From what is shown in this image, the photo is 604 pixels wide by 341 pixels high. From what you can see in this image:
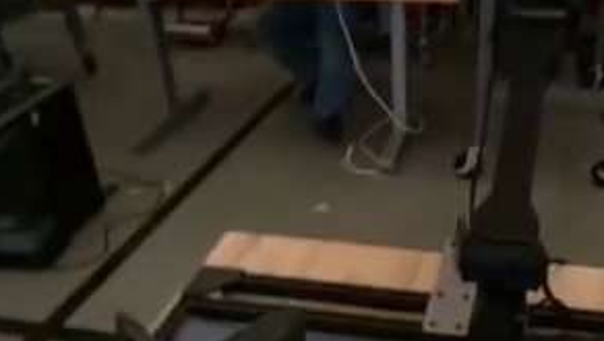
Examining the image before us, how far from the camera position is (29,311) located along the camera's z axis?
7.694ft

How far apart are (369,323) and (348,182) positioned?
217.5cm

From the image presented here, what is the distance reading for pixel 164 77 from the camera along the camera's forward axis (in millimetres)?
3664

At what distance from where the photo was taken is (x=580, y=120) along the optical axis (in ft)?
10.855

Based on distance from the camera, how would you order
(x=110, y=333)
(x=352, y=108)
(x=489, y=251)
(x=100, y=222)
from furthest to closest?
(x=352, y=108) → (x=100, y=222) → (x=110, y=333) → (x=489, y=251)

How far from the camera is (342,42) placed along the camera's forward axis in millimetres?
3119

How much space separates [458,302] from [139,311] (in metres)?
1.707

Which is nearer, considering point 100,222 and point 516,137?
point 516,137

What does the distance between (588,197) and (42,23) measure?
13.226 feet

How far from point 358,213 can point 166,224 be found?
2.482 ft

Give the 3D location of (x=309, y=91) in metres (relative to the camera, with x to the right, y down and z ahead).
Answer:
(0.057, -0.419, 3.733)

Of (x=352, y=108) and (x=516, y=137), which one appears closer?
(x=516, y=137)

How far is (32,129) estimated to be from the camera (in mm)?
2490

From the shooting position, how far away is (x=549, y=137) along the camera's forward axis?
3.165m

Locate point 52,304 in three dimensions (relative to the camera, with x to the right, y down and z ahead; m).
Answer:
(-0.808, 0.452, 2.366)

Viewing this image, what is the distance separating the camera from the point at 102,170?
3.236 m

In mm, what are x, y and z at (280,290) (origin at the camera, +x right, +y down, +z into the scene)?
(-24, 149, 838)

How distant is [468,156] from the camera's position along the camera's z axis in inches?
119.00

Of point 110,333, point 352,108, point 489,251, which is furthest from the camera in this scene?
point 352,108

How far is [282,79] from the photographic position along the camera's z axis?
4.150 m

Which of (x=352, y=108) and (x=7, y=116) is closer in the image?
(x=7, y=116)

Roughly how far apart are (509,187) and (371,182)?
2.236 m

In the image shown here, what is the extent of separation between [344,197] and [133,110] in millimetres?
1553
